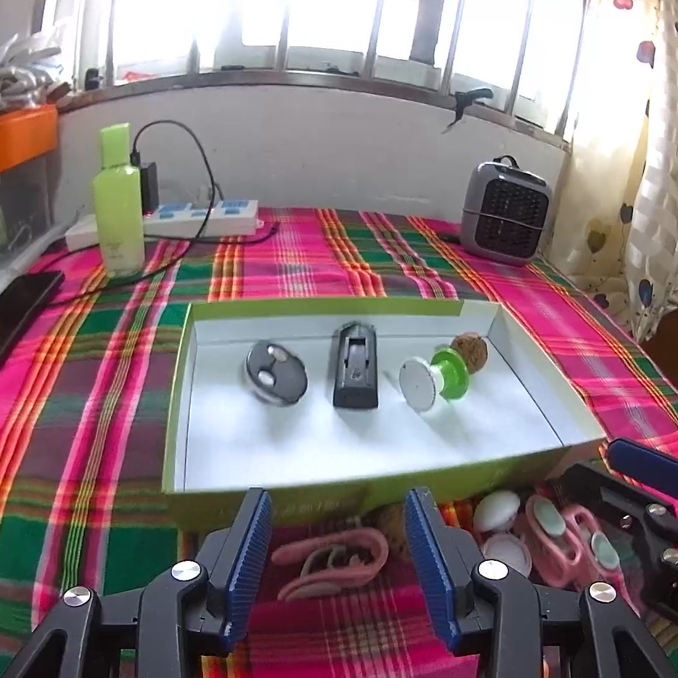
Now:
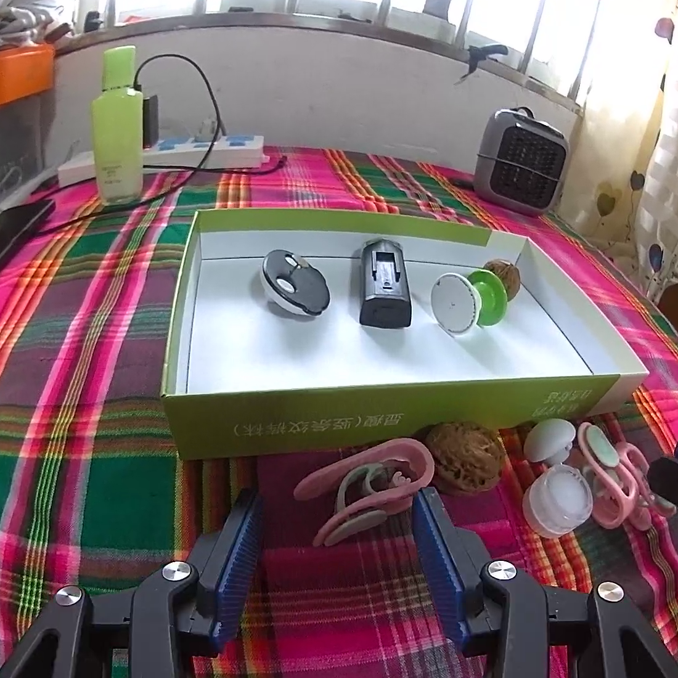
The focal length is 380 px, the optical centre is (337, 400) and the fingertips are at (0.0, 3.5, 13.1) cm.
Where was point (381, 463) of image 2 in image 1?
[342, 544]
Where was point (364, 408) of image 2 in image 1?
[330, 495]
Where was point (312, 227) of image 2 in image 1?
[294, 312]
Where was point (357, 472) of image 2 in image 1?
[322, 551]
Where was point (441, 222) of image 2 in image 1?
[418, 293]
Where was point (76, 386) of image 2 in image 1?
[94, 464]
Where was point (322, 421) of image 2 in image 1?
[294, 506]
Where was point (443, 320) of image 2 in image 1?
[409, 399]
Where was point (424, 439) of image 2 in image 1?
[381, 521]
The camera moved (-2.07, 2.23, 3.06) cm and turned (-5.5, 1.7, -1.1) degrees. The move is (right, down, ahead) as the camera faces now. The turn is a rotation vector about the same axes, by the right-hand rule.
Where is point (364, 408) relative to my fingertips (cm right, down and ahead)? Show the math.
Same point in image 1: (330, 495)
Lens distortion: small
Without the rotation = (330, 495) rotated by (5.5, -1.7, 1.1) degrees = (317, 457)
Shift in y = 457 - 408 = 49 px
Pixels from centre = 457 - 400 = 57 px
Depth = (focal length × move down - pixels from centre × move ahead) / shift = (380 × 2.23 - 57 × 3.06) / 49 = (847.4 - 174.42) / 49 = 672.98 / 49 = 13.7 cm
Right of the camera = (x - centre x) × depth / focal length = (364 - 337) × 13.7 / 380 = 1.0 cm
Down from the camera = (y - centre y) × depth / focal length = (408 - 400) × 13.7 / 380 = 0.3 cm
From the fingertips = (right, down, depth) - fingertips = (1.0, 0.3, 13.7) - (0.0, 3.5, 13.1) = (1.0, -3.2, 0.6) cm
Would closing now pinch that exact spot? no
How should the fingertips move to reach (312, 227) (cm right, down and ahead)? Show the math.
Same point in image 1: (294, 312)
Lens distortion: too large to triangulate
Depth ≈ 21.6 cm
Right of the camera ≈ -1.6 cm
Down from the camera ≈ -10.7 cm
From the fingertips = (right, down, depth) - fingertips = (-1.6, -10.7, 21.6) - (0.0, 3.5, 13.1) = (-1.6, -14.2, 8.5) cm
Would closing now pinch that exact spot? no
